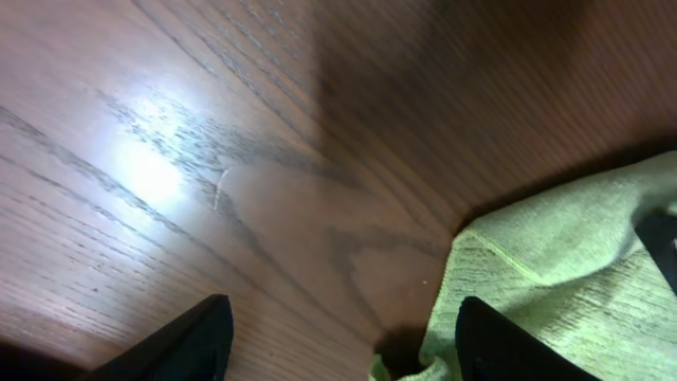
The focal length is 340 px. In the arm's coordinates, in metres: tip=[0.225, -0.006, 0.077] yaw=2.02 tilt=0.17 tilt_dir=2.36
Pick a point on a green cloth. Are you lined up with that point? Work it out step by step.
Green cloth: at (551, 258)
Going straight down, the gripper lands at: (311, 188)
Offset right in the picture ≈ 0.153 m
Offset up in the picture ≈ -0.055 m
Picture right, in the arm's axes = (cos(yaw), sin(yaw)) = (cos(2.02), sin(2.02)) = (-0.434, 0.901)
Picture up, in the arm's axes = (-sin(yaw), cos(yaw)) = (-0.901, -0.434)
Move = offset right * picture right + offset up * picture up = 0.153 * (-0.434, 0.901) + (-0.055) * (-0.901, -0.434) = (-0.017, 0.162) m
New position = tip + move = (0.225, -0.006) + (-0.017, 0.162) = (0.208, 0.156) m
Length of the move = sqrt((-0.017)^2 + 0.162^2) = 0.163 m
Lined up (within 0.02 m)? 0.163 >= 0.02, so no
